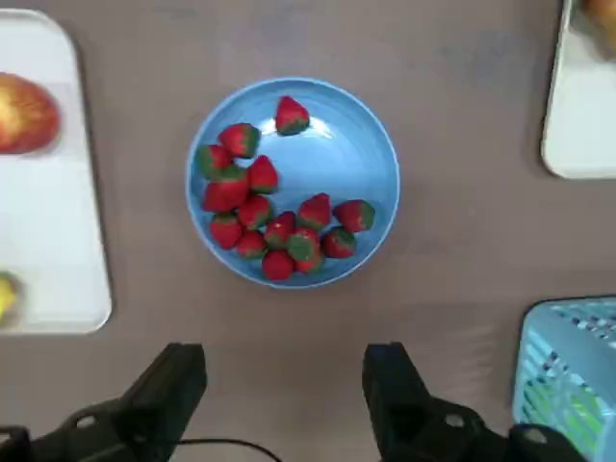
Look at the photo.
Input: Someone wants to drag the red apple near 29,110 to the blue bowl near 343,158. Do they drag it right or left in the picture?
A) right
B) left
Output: A) right
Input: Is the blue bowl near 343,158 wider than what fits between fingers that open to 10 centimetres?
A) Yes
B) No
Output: A) Yes
